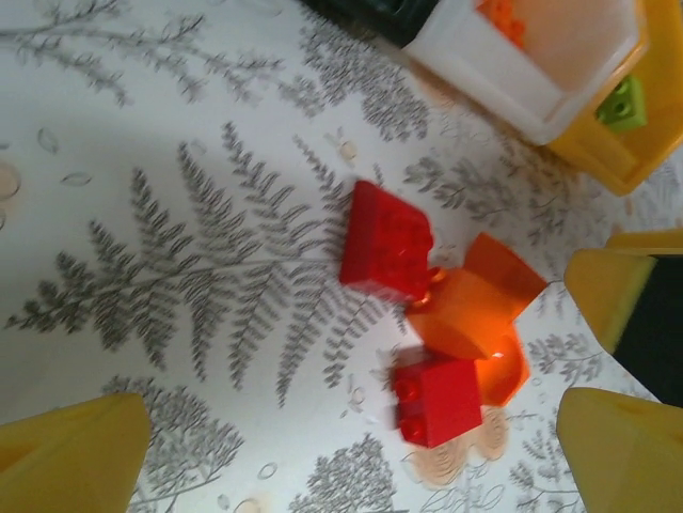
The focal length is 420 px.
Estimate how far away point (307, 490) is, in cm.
14.8
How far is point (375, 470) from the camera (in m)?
0.168
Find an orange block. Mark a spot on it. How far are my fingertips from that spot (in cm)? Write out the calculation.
Where the fingertips would meet: at (353, 409), depth ≈ 9.4 cm
Orange block: at (461, 323), depth ≈ 17.4 cm
Forward = object depth − fingertip depth = 17.4 − 9.4 = 8.0 cm
Right of the fingertips ≈ 4.7 cm
Down from the fingertips ≈ -0.7 cm
Distance = √(forward² + right² + down²) = √(8.0² + 4.7² + (-0.7)²) = 9.3 cm
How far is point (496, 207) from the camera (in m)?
0.255
